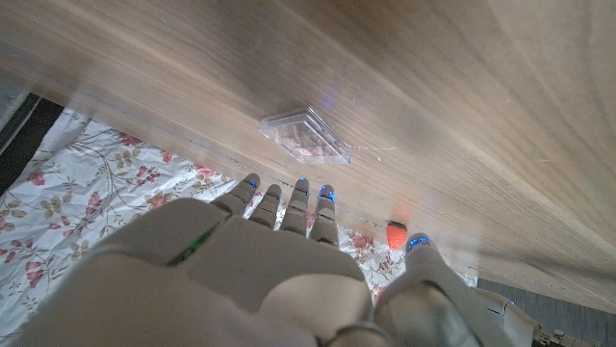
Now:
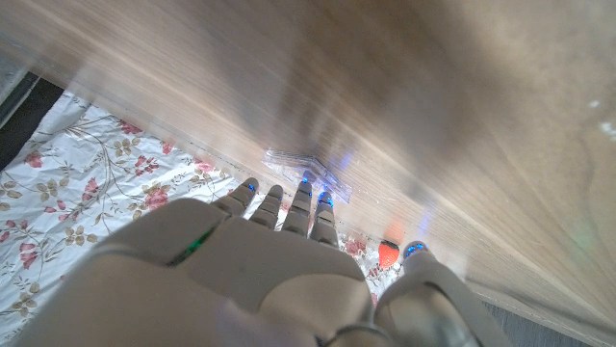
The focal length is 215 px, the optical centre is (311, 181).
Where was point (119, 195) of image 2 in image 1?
[123, 206]
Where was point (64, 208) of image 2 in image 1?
[68, 224]
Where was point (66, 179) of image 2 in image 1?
[69, 195]
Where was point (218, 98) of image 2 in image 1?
[209, 56]
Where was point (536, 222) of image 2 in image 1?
[542, 124]
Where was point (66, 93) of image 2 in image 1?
[66, 111]
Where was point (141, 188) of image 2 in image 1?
[144, 198]
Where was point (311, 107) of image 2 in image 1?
[300, 29]
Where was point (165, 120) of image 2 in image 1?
[161, 113]
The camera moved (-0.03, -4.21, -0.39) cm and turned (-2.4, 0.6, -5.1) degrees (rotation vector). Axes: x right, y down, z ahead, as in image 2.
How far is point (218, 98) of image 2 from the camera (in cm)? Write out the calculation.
In image 1: (209, 56)
Lens distortion: small, but non-square pixels can throw off triangulation
Depth by eye ≈ 15.8 cm
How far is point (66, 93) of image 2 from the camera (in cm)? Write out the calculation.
In image 1: (66, 111)
Lens distortion: small, but non-square pixels can throw off triangulation
Depth by eye ≈ 55.9 cm
